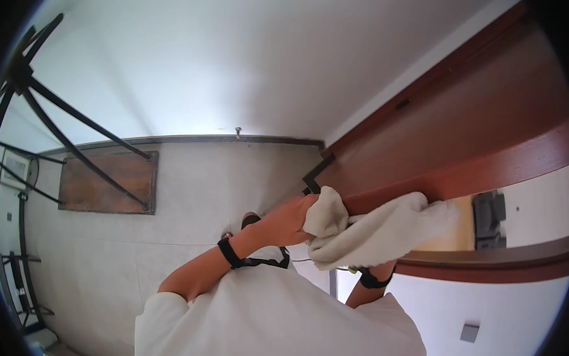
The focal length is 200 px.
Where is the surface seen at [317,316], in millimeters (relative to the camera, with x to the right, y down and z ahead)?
(50, 208, 242)

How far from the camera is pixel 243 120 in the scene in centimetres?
132.3

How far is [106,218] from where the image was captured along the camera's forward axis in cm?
109.5

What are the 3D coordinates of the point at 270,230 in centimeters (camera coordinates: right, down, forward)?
(-2.7, 10.1, 37.3)

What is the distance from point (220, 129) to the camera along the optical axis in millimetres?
1317

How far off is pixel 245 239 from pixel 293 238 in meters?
0.09

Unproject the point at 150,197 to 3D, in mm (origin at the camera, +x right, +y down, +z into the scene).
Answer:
(-972, 135, 1195)

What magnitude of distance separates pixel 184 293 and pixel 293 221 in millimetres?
270

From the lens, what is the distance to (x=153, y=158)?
1248mm

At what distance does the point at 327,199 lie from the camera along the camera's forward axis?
0.35 meters

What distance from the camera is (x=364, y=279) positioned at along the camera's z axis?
1.052ft

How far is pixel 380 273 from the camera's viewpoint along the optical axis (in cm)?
29.3

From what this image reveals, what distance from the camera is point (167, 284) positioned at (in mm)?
309

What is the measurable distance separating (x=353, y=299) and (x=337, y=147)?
123.0 centimetres

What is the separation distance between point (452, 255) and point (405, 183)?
2.466 feet

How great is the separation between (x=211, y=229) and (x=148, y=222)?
49.9 centimetres

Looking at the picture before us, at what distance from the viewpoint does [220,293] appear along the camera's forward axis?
0.30 metres

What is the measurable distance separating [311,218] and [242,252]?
15.0 cm
